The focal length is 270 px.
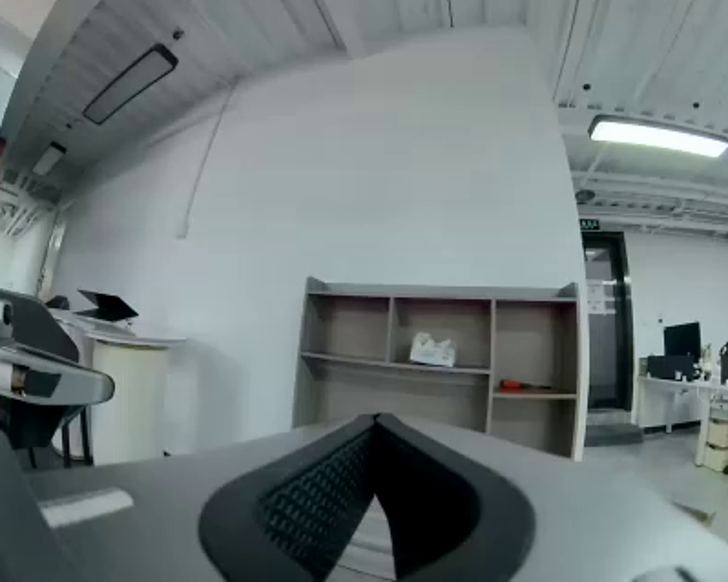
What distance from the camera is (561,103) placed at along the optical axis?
152.0 centimetres

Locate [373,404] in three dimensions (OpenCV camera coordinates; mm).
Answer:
(29, 398, 931)

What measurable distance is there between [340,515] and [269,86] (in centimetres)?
213.3

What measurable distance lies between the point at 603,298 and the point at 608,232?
2.960ft

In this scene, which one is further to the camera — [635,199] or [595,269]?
[595,269]

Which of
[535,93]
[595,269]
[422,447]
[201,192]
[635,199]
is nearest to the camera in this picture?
[422,447]

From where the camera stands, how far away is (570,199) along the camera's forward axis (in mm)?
828

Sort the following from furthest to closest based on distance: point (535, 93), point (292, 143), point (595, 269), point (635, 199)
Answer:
point (595, 269), point (635, 199), point (292, 143), point (535, 93)

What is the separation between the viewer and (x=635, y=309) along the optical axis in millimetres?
2537

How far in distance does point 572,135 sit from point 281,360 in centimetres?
252.6

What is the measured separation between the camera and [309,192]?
120.7cm

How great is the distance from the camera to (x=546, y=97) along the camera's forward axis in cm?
92.2

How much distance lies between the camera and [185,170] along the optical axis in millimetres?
1633

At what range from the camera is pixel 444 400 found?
854 millimetres

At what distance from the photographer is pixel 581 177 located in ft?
6.624

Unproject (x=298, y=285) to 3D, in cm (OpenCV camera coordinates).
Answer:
(-27.1, -2.2, 112.5)

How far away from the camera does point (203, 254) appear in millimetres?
1371

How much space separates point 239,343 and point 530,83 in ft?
5.890

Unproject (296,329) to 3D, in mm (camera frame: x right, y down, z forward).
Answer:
(-271, 154, 1089)

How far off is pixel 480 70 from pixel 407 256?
103.8 cm

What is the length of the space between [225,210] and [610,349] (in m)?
4.088

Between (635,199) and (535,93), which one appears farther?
(635,199)

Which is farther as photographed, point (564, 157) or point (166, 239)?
point (166, 239)
